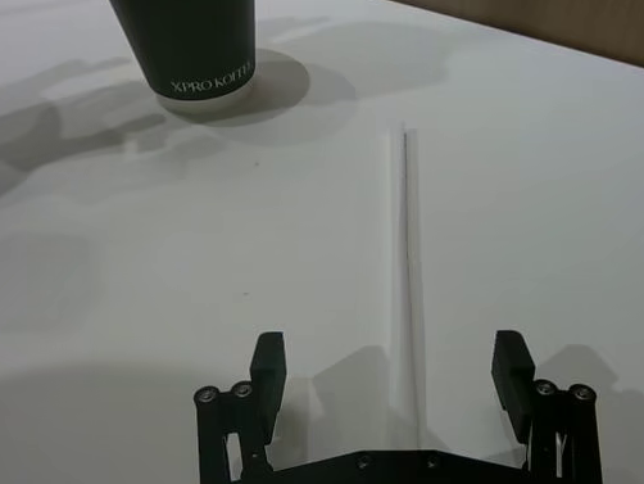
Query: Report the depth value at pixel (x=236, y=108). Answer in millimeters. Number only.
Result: 313
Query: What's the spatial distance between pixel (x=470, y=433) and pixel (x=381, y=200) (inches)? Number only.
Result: 4.9
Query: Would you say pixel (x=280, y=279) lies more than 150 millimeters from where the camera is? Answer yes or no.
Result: Yes.
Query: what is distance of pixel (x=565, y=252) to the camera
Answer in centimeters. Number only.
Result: 23.5
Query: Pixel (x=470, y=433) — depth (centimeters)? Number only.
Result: 17.9
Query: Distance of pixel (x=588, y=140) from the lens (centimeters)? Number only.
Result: 28.7
